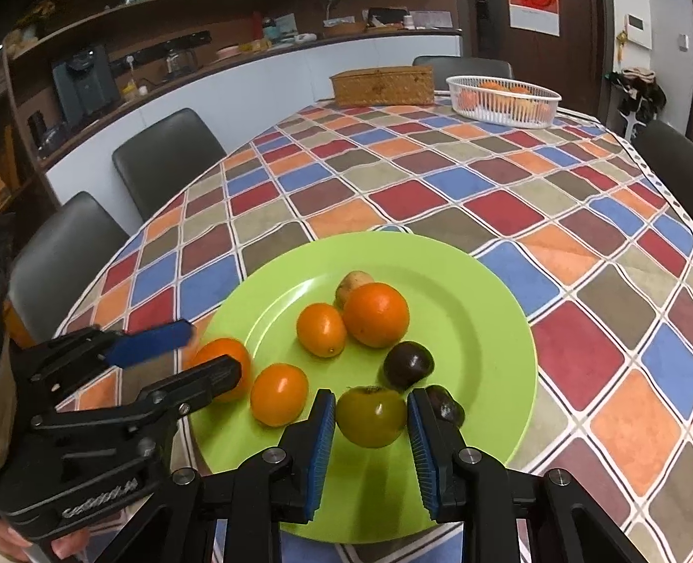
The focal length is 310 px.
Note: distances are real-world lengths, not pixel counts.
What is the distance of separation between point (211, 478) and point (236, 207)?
1.240 ft

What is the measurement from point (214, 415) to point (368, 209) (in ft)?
0.80

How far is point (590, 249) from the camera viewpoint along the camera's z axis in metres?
0.23

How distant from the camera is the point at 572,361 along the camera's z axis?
15.7cm

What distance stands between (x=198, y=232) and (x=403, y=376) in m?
0.33

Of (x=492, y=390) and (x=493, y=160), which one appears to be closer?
(x=492, y=390)

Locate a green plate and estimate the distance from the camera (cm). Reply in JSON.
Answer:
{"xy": [475, 310], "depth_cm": 18.5}

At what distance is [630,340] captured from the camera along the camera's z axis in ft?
0.50

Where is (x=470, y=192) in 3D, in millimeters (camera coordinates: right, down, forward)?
(137, -104, 317)

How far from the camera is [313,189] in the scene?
37.9 centimetres

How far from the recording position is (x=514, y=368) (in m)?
0.15

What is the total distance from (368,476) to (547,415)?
0.360ft

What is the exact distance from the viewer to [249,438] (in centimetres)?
15.4

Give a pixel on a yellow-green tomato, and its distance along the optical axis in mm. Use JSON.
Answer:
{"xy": [371, 416], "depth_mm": 103}

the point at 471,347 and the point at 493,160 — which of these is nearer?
the point at 471,347

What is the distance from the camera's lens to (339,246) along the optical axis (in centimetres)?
25.0

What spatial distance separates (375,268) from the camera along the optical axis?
0.23 m

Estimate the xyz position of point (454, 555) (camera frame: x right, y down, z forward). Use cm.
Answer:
(5.0, 13.2, 9.8)

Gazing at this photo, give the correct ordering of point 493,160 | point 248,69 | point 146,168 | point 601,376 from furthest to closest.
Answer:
point 248,69
point 146,168
point 493,160
point 601,376
